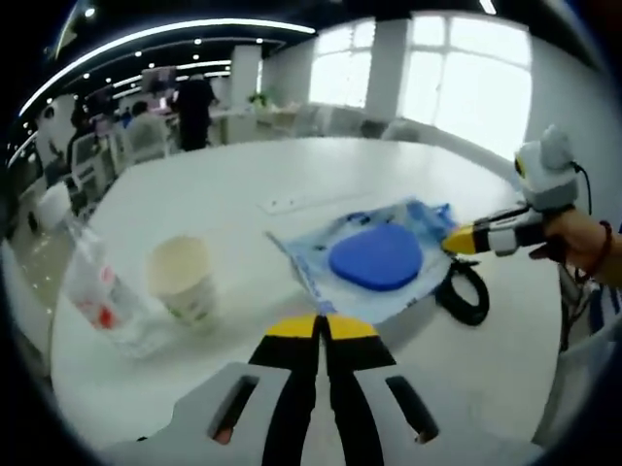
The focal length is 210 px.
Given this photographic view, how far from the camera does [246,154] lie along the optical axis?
662 millimetres

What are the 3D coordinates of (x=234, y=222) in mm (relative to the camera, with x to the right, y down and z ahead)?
(-143, -8, 326)

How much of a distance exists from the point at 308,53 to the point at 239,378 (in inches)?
203.87

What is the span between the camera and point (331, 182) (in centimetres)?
51.0

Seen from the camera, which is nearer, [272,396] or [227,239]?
[272,396]

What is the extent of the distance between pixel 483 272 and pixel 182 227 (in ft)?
1.753

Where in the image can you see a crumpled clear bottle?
(107, 301)

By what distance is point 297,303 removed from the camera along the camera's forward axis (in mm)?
216

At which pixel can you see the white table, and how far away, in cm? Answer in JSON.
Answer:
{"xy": [243, 175], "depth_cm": 49.9}

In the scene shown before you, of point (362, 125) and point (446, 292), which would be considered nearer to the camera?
point (446, 292)

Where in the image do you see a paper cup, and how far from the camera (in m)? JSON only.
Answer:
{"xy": [185, 277], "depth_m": 0.133}

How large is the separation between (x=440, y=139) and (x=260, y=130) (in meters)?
2.492

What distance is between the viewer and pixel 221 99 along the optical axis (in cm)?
427.9

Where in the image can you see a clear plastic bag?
(327, 246)

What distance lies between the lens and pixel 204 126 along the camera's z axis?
1.957m

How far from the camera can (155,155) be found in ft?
5.121

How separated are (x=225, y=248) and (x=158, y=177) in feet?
1.453

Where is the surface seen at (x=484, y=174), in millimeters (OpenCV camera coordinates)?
(1192, -385, 1109)

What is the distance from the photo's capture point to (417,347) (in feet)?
0.576

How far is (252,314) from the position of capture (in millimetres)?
196

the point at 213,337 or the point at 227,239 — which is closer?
the point at 213,337
